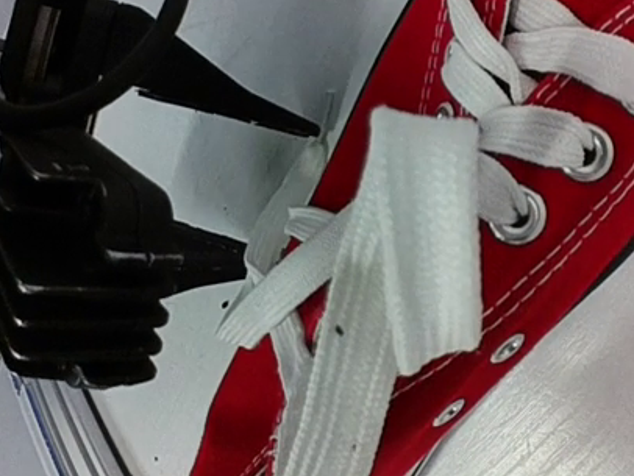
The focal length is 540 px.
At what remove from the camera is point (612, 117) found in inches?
3.15

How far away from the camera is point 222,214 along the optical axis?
221mm

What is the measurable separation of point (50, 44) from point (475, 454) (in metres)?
0.166

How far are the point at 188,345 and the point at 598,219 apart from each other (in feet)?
0.632

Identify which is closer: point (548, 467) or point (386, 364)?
point (386, 364)

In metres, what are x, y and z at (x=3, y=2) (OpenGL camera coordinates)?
(-0.350, 0.253, -0.487)

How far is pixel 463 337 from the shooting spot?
6.7 cm

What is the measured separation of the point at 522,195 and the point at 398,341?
3.5 cm

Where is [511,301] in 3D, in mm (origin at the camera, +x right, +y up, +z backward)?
(34, -12, -89)

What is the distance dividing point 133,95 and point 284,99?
0.123 m

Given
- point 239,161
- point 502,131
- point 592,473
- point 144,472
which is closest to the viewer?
point 502,131

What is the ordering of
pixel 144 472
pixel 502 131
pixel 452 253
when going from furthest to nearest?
1. pixel 144 472
2. pixel 502 131
3. pixel 452 253

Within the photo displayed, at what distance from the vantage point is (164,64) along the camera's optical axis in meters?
0.137

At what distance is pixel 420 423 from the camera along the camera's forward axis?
0.102 m

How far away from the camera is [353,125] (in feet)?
0.460

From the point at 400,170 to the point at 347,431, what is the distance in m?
0.036

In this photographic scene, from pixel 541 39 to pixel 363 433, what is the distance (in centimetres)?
7.5

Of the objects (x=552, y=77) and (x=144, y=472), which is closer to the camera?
(x=552, y=77)

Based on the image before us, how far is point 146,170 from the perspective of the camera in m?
0.264

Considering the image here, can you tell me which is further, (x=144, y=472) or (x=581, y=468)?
(x=144, y=472)

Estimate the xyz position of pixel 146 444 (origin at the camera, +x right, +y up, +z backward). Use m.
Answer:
(-0.090, -0.111, -0.264)

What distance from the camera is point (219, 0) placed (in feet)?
0.752

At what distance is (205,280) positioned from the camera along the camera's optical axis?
0.566 feet
